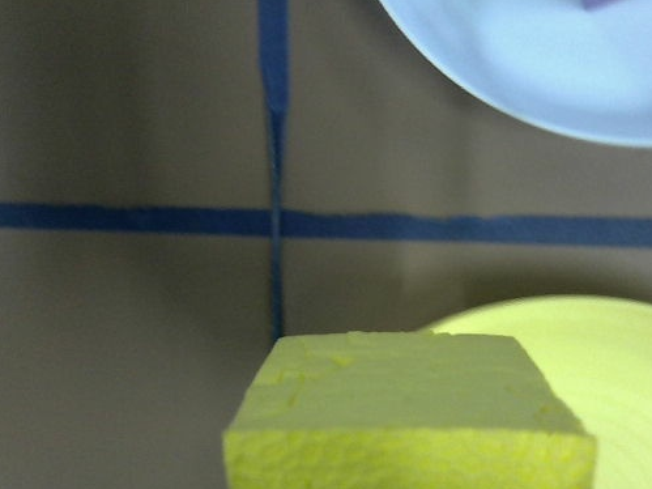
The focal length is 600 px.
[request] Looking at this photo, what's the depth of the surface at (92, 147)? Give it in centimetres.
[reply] 22.9 cm, roughly.
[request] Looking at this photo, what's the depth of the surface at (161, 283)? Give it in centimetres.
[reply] 23.8 cm, roughly.
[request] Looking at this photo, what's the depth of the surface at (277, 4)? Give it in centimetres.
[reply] 20.4 cm, roughly.
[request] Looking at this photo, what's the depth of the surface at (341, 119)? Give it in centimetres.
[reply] 21.0 cm, roughly.
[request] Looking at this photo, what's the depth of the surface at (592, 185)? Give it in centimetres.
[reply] 20.1 cm, roughly.
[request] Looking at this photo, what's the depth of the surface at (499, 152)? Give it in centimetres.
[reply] 20.3 cm, roughly.
